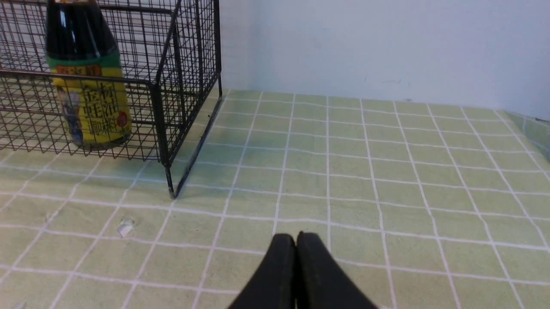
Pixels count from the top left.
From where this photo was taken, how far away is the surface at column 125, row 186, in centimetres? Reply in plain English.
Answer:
The surface at column 125, row 186 lies at roughly 38.7 centimetres from the camera.
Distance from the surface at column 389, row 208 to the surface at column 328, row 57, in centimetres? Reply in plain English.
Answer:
The real-world distance between the surface at column 328, row 57 and the surface at column 389, row 208 is approximately 25.5 centimetres.
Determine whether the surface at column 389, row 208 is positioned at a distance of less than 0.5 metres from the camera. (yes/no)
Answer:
yes
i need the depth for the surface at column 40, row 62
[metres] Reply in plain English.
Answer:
From where the picture was taken, the surface at column 40, row 62 is about 0.566 metres away.
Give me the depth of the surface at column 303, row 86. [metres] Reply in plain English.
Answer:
In this image, the depth of the surface at column 303, row 86 is roughly 0.575 metres.
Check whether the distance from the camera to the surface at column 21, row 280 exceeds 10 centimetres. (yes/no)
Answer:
yes
